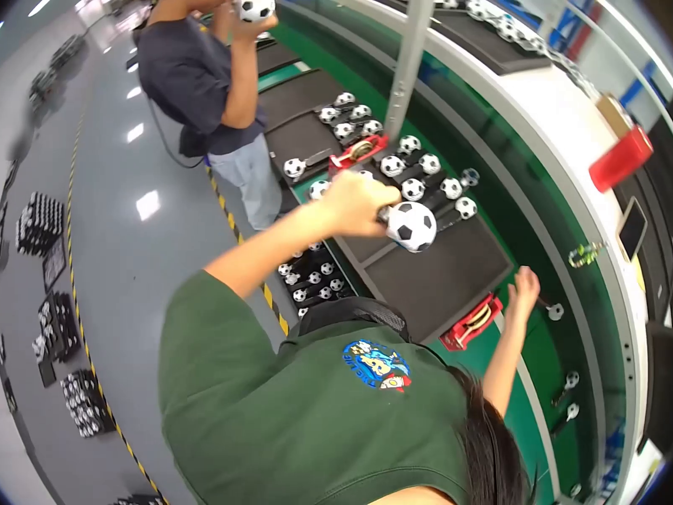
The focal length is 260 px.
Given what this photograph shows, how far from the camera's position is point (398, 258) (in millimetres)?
661

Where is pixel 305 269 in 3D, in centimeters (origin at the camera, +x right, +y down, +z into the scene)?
(-17.0, 9.2, 144.2)

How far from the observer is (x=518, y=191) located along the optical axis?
0.915m

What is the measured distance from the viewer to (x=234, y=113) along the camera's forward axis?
19.27 inches

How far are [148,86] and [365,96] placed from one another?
0.999m

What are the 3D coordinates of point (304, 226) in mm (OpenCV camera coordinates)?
(-42, -34, 335)

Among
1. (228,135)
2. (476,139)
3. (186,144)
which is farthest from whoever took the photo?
(476,139)

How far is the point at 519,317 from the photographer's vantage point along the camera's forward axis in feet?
1.363

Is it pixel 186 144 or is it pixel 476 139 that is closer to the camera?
pixel 186 144

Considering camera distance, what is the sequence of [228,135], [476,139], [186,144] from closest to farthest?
1. [228,135]
2. [186,144]
3. [476,139]

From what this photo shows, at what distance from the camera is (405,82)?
1.850 feet

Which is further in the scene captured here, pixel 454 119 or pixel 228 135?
pixel 454 119

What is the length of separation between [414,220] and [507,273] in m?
0.602

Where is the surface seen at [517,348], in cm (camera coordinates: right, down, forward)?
(36.6, 18.8, 40.2)

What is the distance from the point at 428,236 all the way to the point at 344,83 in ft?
3.686

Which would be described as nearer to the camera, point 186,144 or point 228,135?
point 228,135

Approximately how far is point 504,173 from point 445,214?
0.552m

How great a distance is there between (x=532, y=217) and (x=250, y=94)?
3.646 feet

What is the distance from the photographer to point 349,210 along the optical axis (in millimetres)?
328

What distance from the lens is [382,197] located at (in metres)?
0.323

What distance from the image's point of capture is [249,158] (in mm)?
805

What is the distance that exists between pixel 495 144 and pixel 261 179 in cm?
126.7

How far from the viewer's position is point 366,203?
1.065ft
